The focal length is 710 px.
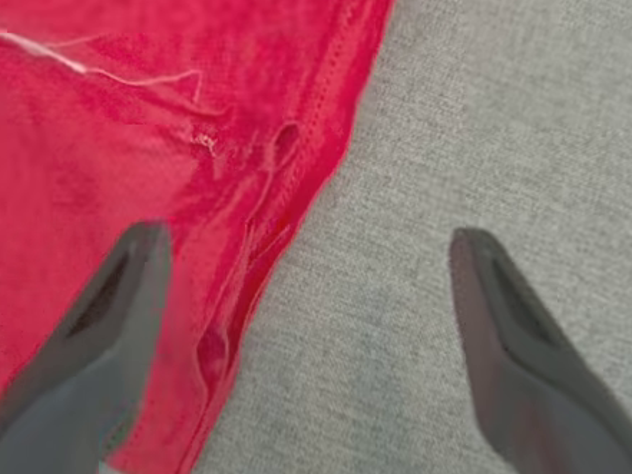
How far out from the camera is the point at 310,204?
188mm

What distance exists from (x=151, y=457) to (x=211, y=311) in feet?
0.131

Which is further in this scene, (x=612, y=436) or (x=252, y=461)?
(x=252, y=461)

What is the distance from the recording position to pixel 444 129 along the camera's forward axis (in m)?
0.192

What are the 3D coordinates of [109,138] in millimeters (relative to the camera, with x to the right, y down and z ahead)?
(-54, -26, 180)

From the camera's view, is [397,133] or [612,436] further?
[397,133]

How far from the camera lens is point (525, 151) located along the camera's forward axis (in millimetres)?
193

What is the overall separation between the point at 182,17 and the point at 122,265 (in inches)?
4.38

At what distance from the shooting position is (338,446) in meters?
0.187

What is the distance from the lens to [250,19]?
0.604 feet

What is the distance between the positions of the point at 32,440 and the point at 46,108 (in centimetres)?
13.1

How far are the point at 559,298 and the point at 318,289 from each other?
0.063 metres

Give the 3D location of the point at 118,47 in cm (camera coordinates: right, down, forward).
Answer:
(-5.4, -5.1, 18.4)

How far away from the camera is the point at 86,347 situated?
0.082 meters

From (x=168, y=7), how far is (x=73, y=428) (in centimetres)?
14.0

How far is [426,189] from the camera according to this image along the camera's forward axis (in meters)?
0.190

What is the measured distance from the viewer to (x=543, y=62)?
0.640 feet

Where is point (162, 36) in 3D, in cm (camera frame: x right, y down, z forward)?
(-4.2, -5.4, 18.5)

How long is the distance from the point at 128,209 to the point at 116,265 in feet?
0.292

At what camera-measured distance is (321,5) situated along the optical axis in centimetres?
17.9
